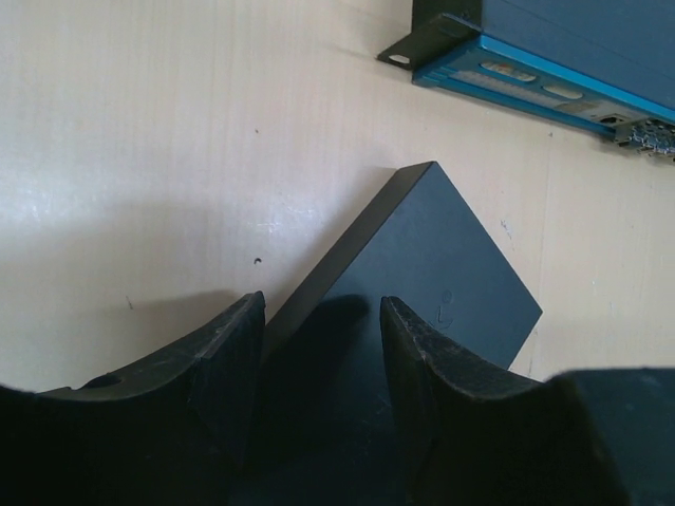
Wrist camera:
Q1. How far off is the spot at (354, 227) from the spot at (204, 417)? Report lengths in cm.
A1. It's about 10 centimetres.

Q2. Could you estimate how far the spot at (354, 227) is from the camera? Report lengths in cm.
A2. 17 centimetres or so.

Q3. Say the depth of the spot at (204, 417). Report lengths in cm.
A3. Close to 8 centimetres.

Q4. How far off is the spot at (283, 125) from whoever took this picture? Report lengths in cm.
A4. The camera is 16 centimetres from the spot at (283, 125).

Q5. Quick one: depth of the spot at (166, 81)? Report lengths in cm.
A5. Looks like 14 centimetres.

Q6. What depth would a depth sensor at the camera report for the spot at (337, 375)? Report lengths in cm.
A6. The camera is 14 centimetres from the spot at (337, 375).

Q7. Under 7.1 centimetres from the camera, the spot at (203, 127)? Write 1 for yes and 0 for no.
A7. 0

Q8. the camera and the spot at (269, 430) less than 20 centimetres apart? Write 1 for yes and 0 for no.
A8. 1

